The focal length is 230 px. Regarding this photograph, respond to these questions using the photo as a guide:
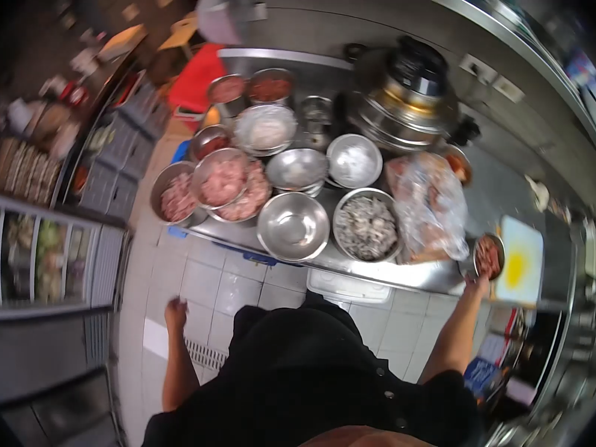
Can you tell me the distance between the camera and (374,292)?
112.9 centimetres

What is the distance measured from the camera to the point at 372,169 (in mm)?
624

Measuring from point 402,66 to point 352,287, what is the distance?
100.2cm

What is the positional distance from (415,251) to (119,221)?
203.3cm

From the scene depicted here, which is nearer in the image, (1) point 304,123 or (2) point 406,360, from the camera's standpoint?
(1) point 304,123

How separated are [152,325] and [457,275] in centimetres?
207.1

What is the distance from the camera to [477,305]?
0.45m

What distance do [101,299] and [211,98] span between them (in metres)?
1.77

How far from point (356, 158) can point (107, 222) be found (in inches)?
72.85

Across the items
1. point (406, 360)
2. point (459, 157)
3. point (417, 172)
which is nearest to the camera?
point (417, 172)

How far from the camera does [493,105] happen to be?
0.53 meters

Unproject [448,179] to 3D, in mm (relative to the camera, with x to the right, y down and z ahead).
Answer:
(403, -118, 509)

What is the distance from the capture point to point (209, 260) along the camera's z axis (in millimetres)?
1580

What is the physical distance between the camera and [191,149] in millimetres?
721

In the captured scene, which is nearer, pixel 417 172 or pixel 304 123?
pixel 417 172

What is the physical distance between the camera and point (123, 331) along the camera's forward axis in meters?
1.43

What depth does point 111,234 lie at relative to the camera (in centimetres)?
136.2

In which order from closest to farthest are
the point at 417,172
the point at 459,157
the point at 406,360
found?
the point at 417,172, the point at 459,157, the point at 406,360

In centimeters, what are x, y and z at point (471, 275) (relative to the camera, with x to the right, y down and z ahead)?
(59.4, 17.6, 60.2)

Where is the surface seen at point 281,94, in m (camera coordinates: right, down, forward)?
(-0.061, -0.477, 0.746)

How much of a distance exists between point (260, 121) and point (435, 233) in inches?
23.12

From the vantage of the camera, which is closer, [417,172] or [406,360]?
[417,172]

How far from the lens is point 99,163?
1.19m
